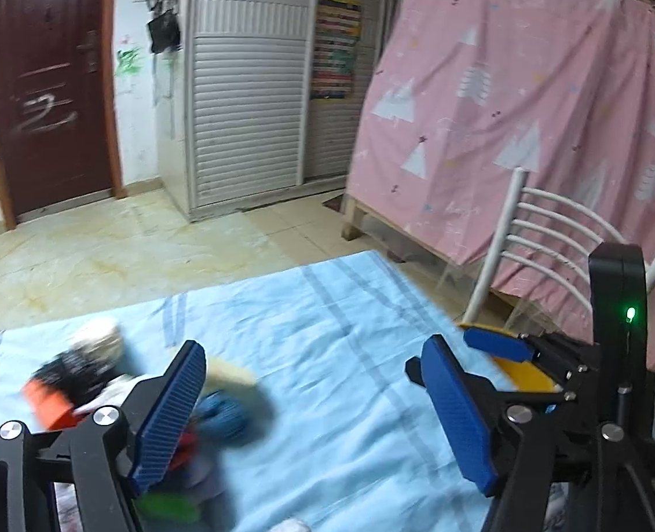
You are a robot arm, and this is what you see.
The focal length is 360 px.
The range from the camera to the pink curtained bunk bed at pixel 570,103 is 0.956m.
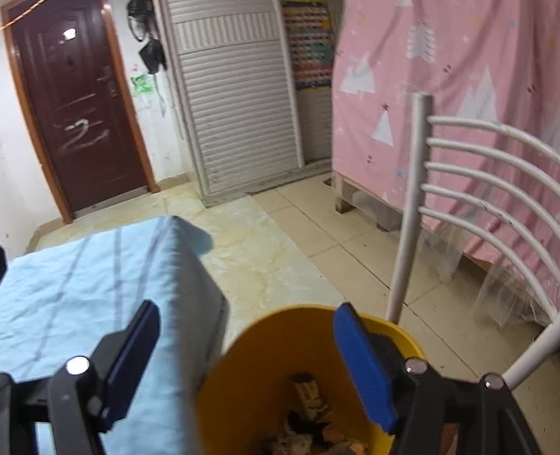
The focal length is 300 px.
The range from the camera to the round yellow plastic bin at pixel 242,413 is 0.335m.
